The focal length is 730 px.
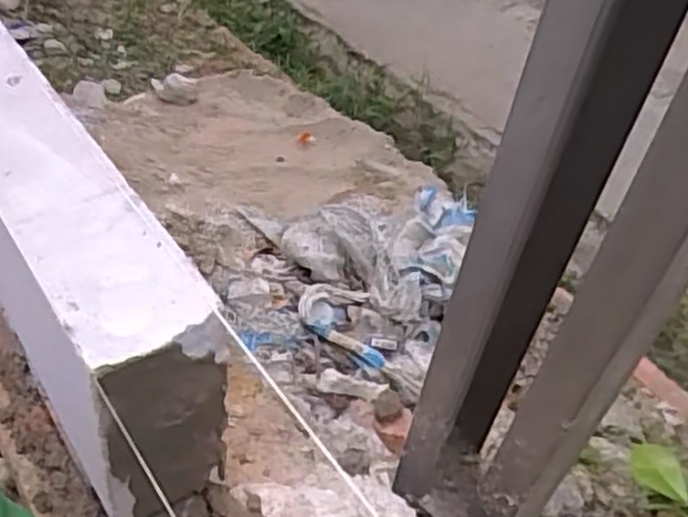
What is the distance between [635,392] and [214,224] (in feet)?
1.99

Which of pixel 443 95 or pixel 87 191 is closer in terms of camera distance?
pixel 87 191

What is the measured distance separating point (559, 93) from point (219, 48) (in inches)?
51.02

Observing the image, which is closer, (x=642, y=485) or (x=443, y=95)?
(x=642, y=485)

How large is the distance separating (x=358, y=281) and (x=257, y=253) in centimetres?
13.9

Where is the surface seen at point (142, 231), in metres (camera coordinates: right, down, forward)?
(-0.145, -0.020, 0.510)

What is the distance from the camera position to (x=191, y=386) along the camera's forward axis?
1.598 feet

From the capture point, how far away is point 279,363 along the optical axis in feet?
2.80

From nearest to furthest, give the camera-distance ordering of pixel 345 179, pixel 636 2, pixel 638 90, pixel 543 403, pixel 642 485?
pixel 636 2 → pixel 638 90 → pixel 543 403 → pixel 642 485 → pixel 345 179

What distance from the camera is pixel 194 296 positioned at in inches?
18.76

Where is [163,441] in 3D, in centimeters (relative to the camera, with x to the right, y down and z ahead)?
(-12.9, 12.9, 50.8)

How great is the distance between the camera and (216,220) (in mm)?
985

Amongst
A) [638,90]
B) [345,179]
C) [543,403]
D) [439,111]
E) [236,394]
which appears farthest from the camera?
[439,111]

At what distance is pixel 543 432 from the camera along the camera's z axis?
19.93 inches

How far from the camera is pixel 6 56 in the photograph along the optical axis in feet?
2.16

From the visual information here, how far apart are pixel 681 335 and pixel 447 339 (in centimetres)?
83.1

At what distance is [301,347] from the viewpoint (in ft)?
2.83

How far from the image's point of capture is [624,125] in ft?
1.47

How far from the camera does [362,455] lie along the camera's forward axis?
2.581 ft

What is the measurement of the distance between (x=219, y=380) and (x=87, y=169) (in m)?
0.20

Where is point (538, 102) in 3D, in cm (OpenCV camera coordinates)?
(10.0, -8.3, 39.8)

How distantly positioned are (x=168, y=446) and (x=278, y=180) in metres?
0.66

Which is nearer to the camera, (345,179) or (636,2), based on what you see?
(636,2)
